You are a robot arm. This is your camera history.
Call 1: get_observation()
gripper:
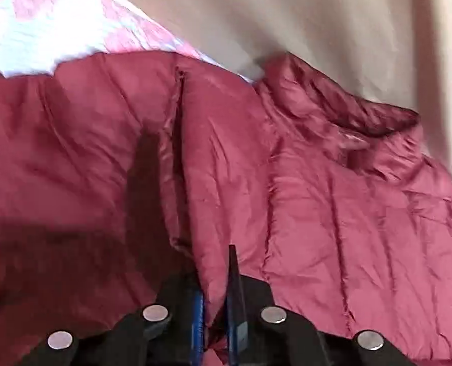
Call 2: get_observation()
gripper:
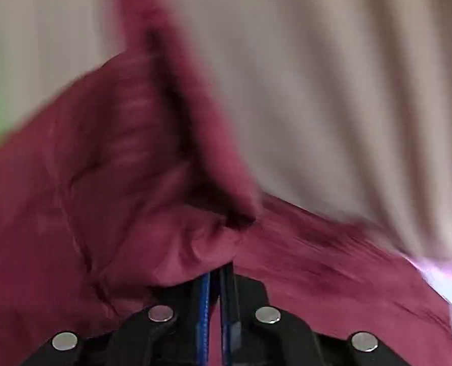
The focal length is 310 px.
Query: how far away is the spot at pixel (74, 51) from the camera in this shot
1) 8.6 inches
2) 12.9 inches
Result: 2)
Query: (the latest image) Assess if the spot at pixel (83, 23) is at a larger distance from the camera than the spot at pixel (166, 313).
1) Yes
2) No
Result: 1)
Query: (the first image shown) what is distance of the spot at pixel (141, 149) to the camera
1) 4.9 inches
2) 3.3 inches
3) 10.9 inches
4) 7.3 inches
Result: 4)
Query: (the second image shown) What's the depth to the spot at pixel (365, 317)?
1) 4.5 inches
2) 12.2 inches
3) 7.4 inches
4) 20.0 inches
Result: 2)
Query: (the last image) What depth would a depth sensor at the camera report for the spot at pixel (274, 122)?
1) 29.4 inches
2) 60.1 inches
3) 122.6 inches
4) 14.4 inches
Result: 4)
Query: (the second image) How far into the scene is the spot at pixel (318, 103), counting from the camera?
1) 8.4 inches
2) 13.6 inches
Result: 2)
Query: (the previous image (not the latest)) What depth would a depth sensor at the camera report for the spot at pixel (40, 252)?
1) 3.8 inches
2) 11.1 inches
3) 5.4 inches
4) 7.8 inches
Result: 3)
